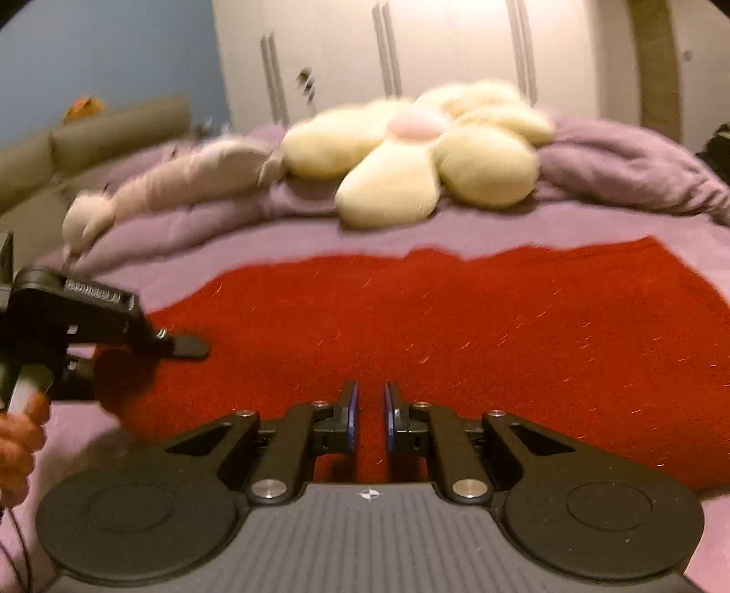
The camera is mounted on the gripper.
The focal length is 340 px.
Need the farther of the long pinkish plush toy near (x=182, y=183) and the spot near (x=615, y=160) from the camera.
That would be the long pinkish plush toy.
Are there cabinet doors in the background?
Yes, pale ones
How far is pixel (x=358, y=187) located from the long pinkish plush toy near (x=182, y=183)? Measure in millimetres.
Around 399 mm, point to point.
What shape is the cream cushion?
Like a flower
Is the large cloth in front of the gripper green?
No, the large cloth in front of the gripper is red.
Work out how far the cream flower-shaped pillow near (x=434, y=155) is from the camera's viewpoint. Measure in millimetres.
541 mm.
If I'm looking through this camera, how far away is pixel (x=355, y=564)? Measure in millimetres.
It's 40 mm away.
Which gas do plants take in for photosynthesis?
Carbon dioxide
